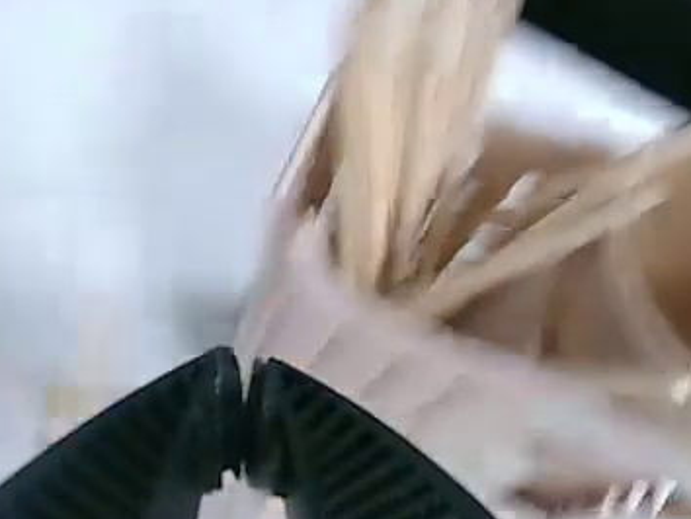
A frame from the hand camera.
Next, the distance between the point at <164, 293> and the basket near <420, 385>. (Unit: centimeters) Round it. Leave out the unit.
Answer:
17
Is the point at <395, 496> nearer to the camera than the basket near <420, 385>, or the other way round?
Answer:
point at <395, 496>
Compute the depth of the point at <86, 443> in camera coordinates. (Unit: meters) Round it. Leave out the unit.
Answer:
0.11
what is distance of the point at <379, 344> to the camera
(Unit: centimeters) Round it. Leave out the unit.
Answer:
20
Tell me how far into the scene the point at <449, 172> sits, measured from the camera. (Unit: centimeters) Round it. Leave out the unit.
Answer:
24
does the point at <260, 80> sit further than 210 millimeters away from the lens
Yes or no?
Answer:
yes
